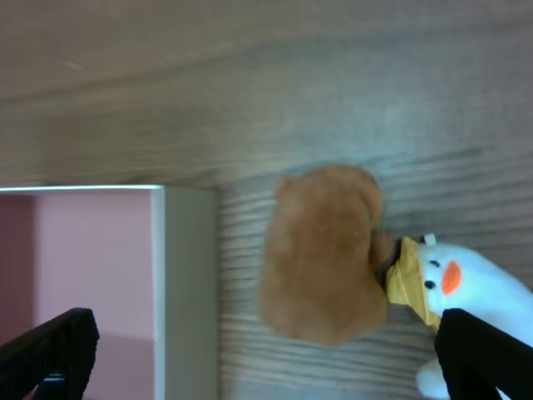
Say the white duck plush at (486,300) is blown rightward. Does it drift toward the middle or the edge of the image?
=> the edge
Put a dot at the midpoint of the brown plush at (322,267) and the white duck plush at (486,300): is the brown plush at (322,267) to the dot's right or left?
=> left
